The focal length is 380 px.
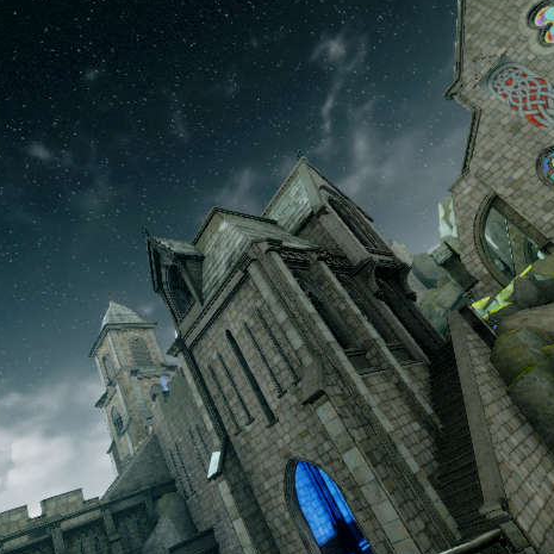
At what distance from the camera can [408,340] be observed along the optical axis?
729 inches

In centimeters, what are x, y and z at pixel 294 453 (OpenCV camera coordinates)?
(63, 672, 1405)

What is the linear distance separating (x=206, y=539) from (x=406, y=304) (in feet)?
59.4

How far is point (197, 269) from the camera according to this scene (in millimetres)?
20005

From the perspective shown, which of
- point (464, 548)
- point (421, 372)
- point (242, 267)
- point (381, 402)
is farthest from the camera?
point (421, 372)

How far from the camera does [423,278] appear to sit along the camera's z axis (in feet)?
200

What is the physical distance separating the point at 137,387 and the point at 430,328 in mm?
25137

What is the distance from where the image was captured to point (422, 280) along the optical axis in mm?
61646

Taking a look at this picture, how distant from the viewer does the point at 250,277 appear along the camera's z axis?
619 inches

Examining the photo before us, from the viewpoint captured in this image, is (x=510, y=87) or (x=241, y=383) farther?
(x=510, y=87)

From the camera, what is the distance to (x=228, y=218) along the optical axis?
20829mm

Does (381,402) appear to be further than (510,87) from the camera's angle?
No

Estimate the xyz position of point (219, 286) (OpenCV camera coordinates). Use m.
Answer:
(-2.66, 0.48, 17.13)

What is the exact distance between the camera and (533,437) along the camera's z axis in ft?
42.4

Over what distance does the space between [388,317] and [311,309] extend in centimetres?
653

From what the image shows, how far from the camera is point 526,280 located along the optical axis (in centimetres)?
1934

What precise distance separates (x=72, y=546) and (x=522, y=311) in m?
26.6

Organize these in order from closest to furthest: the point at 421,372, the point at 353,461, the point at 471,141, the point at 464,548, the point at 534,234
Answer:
the point at 464,548 < the point at 353,461 < the point at 421,372 < the point at 534,234 < the point at 471,141

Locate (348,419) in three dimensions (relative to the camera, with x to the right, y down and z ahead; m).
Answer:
(2.17, 4.48, 11.76)

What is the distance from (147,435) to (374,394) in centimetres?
2355

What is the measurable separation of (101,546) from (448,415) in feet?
67.5

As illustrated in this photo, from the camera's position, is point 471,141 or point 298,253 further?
point 471,141

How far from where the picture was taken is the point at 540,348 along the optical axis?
592 inches
